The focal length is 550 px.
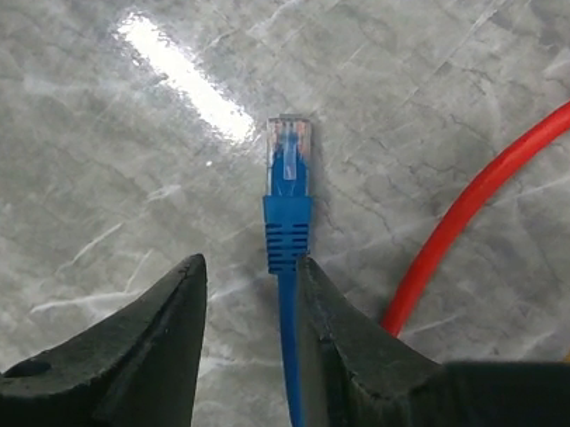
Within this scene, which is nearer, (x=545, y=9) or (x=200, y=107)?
(x=545, y=9)

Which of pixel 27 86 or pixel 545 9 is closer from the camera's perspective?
pixel 545 9

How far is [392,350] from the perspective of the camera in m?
0.086

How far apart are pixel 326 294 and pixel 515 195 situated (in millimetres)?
69

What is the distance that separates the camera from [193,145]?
0.537 feet

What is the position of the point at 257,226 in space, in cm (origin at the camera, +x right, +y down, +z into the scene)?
(-0.8, 0.4, 16.7)

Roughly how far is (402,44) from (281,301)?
0.258 feet

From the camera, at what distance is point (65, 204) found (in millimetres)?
176

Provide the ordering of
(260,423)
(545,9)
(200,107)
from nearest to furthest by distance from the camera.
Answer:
1. (545,9)
2. (200,107)
3. (260,423)

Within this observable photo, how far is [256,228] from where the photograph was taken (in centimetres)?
16.7

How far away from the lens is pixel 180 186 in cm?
16.8

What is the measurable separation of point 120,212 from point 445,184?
0.099 metres

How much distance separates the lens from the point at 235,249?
0.558ft

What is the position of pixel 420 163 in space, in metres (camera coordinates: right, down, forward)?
(0.037, -0.014, 0.154)

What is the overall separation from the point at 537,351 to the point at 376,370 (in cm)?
10.5

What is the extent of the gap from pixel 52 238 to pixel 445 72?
0.132m

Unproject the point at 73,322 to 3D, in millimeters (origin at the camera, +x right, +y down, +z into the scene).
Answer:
(-72, 37, 187)

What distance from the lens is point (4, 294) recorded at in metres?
0.189

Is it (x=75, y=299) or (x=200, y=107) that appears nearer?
(x=200, y=107)

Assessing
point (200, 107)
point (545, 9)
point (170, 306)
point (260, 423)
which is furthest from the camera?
point (260, 423)

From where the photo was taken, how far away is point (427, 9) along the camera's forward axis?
14.4cm

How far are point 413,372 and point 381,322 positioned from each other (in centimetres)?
9.2

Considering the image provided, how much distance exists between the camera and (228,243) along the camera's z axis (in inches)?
6.68
